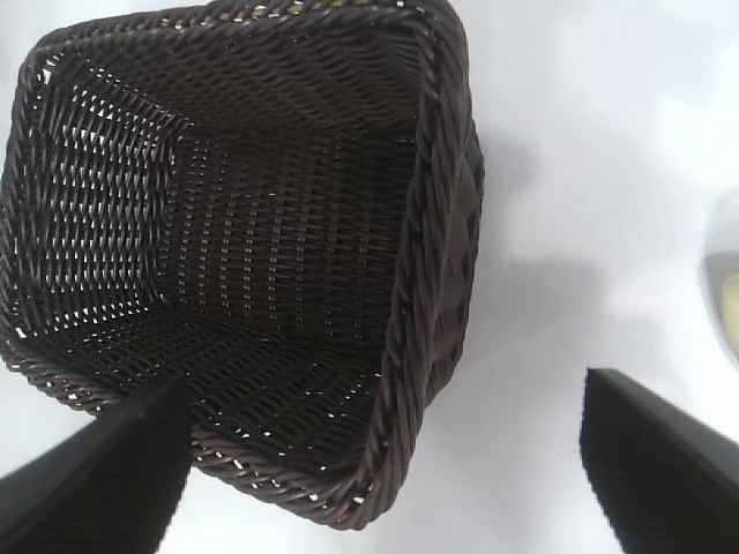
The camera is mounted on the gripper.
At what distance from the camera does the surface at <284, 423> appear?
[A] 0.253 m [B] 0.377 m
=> A
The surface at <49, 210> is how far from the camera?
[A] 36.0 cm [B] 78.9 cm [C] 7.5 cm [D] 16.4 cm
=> A
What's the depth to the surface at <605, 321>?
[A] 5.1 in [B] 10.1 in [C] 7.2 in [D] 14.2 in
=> B
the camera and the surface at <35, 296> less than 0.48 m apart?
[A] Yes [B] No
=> A
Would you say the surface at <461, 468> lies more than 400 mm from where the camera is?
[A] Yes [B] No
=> B
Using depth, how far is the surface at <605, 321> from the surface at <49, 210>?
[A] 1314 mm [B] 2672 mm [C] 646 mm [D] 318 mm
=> D
